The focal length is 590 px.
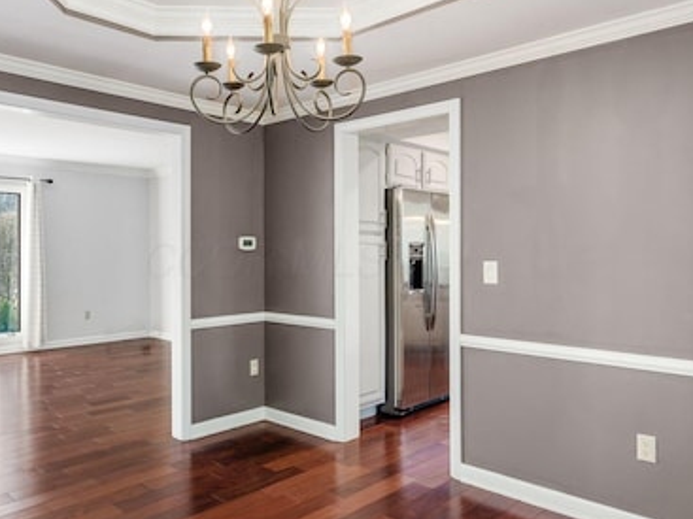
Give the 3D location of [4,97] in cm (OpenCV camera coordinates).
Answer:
(-190, -91, 307)

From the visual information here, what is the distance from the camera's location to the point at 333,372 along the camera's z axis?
13.8 feet

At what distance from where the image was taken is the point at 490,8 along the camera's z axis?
109 inches

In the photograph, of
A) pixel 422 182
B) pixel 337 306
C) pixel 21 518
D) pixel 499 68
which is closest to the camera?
pixel 21 518

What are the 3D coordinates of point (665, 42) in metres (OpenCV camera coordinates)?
(1.43, -0.99, 2.94)

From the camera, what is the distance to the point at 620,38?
3.04m

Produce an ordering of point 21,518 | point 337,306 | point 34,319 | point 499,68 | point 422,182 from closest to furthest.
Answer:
point 21,518
point 499,68
point 337,306
point 422,182
point 34,319

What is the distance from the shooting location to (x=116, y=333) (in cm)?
822

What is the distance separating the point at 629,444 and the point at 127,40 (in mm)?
3158

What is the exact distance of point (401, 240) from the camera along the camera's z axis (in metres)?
4.74

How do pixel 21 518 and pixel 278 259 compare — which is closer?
pixel 21 518

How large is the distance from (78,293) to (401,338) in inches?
201

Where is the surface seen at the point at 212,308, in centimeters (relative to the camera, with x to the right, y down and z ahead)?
(-99, 36, 422)

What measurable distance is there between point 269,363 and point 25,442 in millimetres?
1830

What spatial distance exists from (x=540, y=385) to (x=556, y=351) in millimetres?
207

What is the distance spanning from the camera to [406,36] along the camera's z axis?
3058mm

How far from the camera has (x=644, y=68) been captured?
2996mm

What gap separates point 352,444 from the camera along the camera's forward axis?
162 inches

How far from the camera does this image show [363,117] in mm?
3995

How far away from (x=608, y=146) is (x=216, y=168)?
2497 millimetres

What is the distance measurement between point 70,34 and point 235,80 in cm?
143

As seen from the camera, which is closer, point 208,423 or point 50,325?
point 208,423
